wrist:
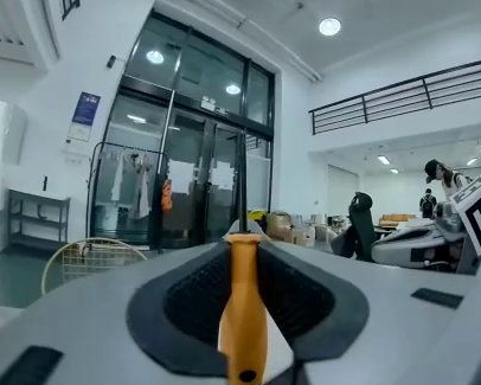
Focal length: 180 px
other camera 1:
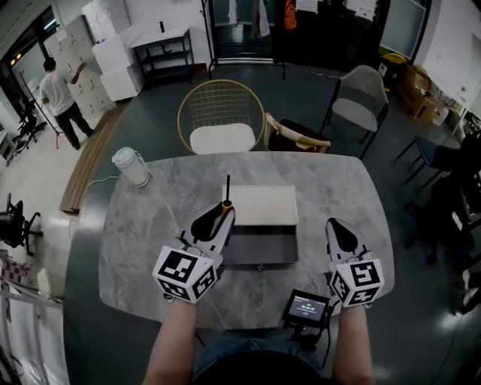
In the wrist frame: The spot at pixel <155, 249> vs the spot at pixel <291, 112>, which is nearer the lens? The spot at pixel <155, 249> is closer to the camera.
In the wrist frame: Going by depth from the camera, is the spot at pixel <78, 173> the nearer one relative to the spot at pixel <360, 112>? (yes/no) yes
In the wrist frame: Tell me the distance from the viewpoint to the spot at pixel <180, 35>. I'd say 2.74 meters.
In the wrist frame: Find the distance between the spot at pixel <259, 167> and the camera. 4.18 meters, roughly.
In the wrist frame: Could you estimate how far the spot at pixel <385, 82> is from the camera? Its depth is about 3.02 meters.
